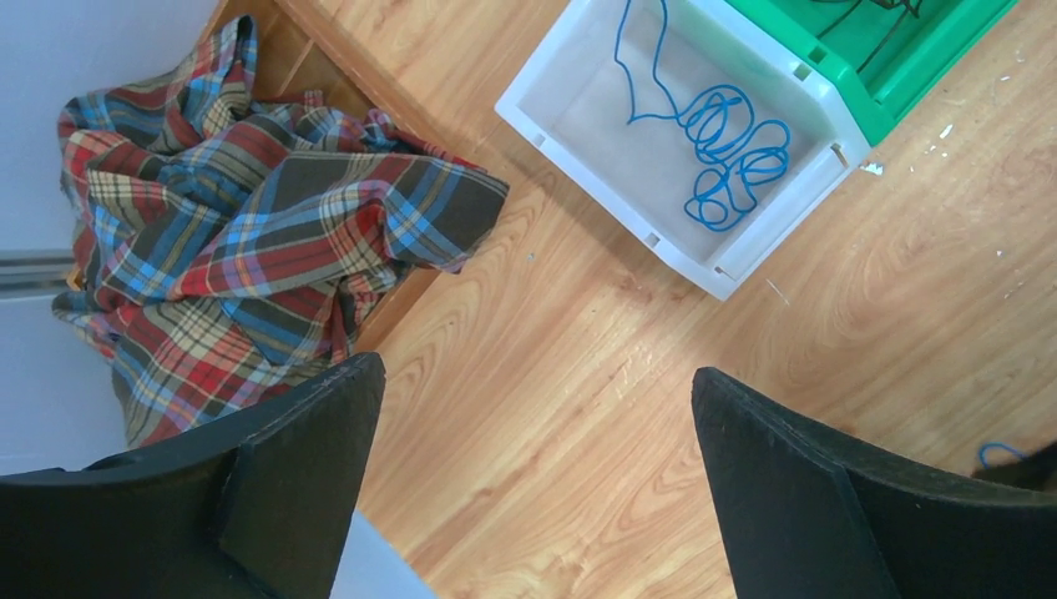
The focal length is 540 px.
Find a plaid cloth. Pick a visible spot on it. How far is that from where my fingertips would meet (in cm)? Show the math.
Where the fingertips would meet: at (535, 372), depth ≈ 14.9 cm
Plaid cloth: at (262, 209), depth ≈ 31.5 cm
Forward = object depth - fingertip depth = 31.5 - 14.9 = 16.6 cm
Right of the fingertips ≈ -16.2 cm
Down from the fingertips ≈ -7.5 cm
Total distance = √(forward² + right² + down²) = √(16.6² + (-16.2)² + (-7.5)²) = 24.4 cm
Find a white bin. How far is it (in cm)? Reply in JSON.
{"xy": [632, 165], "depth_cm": 37.5}
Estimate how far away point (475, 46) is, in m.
0.401
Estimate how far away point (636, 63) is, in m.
0.365
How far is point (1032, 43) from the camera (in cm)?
30.0
